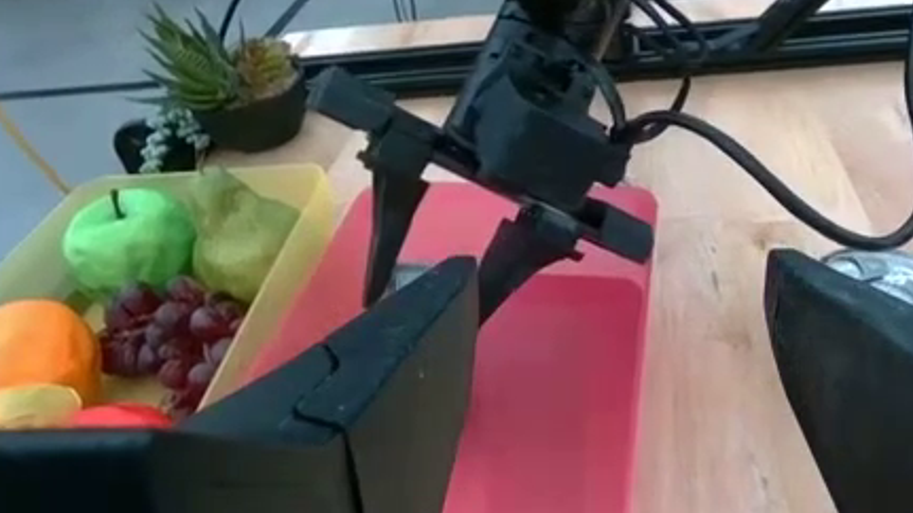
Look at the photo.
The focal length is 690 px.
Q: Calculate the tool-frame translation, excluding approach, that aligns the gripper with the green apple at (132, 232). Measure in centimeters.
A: The sideways and vertical offset from the gripper's axis to the green apple at (132, 232) is 27.2cm to the left and 13.3cm down.
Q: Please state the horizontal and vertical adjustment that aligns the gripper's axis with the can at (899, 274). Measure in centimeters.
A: To line the gripper up with the can at (899, 274) in its own frame, it should move 17.3cm to the right and 12.8cm down.
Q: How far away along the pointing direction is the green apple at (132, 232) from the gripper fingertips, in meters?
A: Close to 0.283m.
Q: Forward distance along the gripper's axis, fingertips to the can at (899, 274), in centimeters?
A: That'd be 22.5cm.
